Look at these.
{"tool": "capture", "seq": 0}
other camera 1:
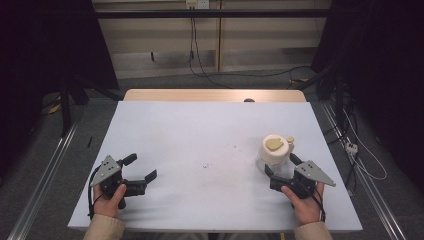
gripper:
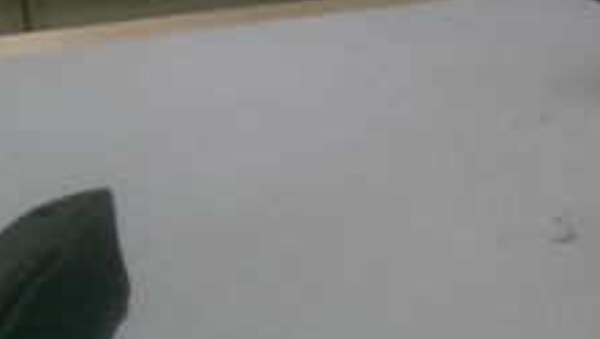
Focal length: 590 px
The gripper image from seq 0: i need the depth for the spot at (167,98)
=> 349mm.
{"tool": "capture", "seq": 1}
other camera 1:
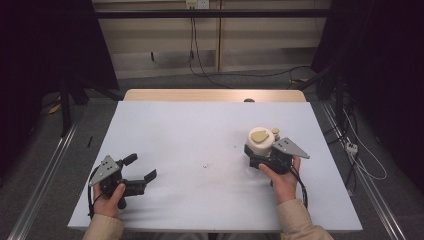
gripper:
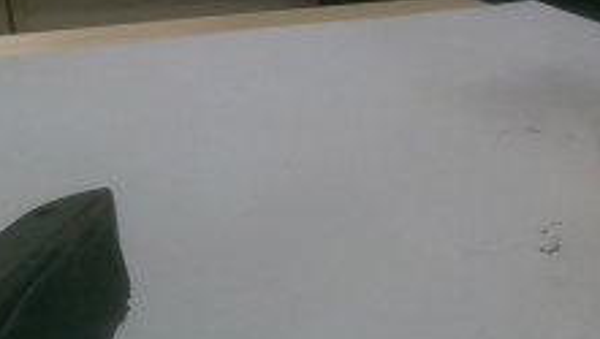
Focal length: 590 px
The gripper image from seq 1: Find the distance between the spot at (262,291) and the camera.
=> 223mm.
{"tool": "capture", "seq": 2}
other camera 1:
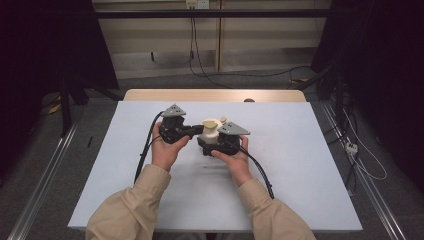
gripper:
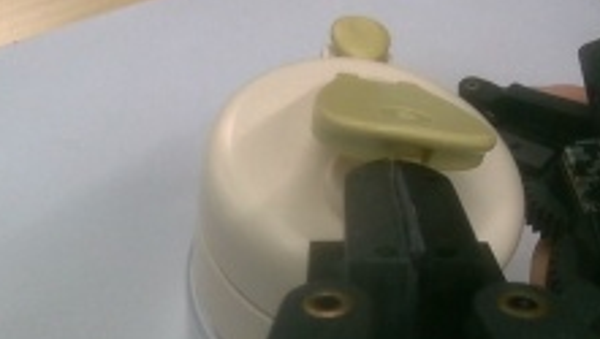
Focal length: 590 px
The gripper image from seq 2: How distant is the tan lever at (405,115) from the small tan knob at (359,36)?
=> 71mm.
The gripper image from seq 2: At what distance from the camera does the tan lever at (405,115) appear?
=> 110mm.
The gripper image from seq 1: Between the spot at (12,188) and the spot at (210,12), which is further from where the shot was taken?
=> The spot at (210,12).
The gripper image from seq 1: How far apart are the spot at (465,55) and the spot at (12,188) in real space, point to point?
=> 358mm.
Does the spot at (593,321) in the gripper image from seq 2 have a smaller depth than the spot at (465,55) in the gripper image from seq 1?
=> Yes.
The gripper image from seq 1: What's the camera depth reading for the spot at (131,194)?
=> 269mm.
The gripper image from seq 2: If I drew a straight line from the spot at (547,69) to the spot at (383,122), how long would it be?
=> 323mm.
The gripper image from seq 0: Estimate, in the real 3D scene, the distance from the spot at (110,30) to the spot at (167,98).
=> 175mm.
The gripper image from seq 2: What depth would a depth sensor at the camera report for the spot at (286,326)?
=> 68mm.
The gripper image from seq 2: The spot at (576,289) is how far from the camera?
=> 137mm.
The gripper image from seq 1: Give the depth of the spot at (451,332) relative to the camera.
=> 213mm.
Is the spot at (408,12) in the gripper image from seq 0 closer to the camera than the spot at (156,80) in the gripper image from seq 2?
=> No.
